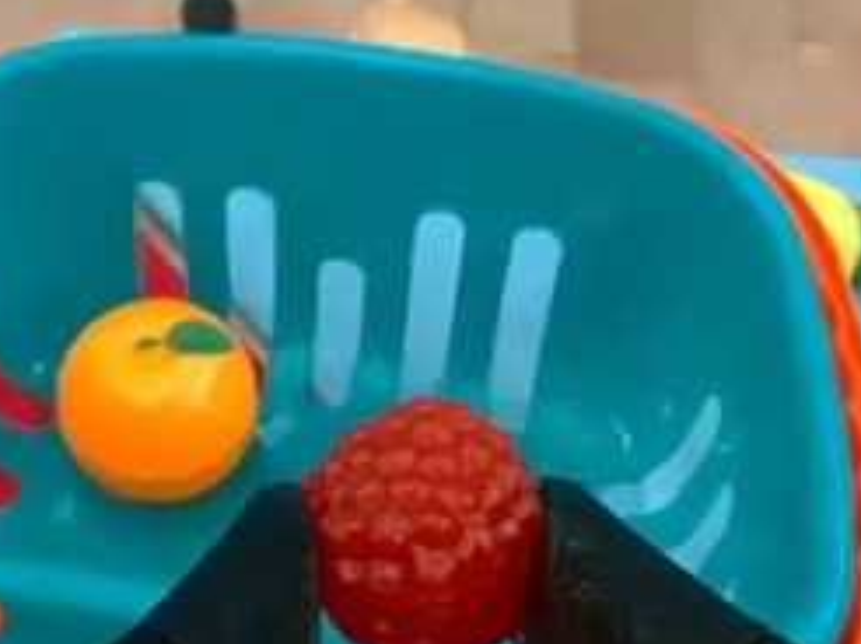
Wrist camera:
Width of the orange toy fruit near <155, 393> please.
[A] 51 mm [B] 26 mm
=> [A]
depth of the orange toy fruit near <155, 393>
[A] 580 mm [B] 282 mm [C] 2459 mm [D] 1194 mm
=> [B]
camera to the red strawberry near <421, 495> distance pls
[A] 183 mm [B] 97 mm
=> [B]
